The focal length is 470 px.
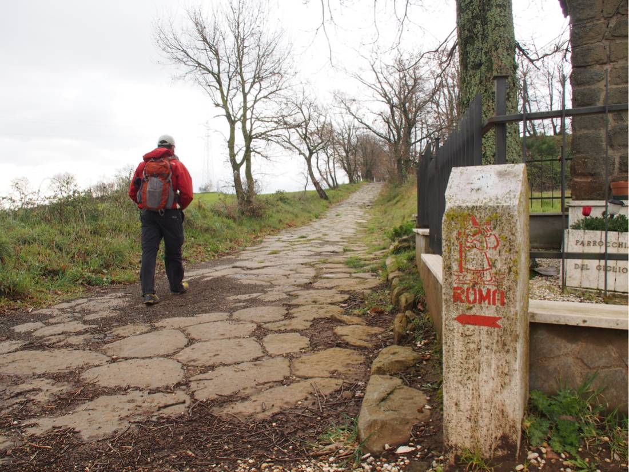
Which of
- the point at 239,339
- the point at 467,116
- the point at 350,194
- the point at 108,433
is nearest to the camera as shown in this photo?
the point at 108,433

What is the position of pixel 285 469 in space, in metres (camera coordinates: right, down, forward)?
(-0.12, 1.00, 2.01)

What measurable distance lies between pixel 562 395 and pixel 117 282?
595cm

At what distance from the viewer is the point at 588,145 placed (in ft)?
19.9

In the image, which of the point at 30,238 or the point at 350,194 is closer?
the point at 30,238

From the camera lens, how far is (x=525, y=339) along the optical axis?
2.01 metres

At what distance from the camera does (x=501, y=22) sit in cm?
498

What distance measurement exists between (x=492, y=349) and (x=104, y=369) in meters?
2.60

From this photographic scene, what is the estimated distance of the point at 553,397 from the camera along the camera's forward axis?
210 cm

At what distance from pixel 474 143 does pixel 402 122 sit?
83.7ft

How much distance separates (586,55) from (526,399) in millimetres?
5569

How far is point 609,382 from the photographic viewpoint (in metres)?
2.04

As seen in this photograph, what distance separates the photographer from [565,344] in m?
2.09

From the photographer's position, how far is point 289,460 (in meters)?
2.08

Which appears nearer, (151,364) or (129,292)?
(151,364)

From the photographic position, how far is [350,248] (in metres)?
9.55

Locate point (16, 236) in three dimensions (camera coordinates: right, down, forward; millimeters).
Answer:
(-4414, 0, 6957)

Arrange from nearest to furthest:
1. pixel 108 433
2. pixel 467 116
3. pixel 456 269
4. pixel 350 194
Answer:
pixel 456 269
pixel 108 433
pixel 467 116
pixel 350 194

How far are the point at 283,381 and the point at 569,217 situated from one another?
453 cm

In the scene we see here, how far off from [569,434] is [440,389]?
0.68m

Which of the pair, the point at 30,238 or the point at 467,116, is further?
the point at 30,238

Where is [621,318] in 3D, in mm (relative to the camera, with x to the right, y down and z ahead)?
(1273, 344, 1946)

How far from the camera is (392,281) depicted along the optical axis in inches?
203
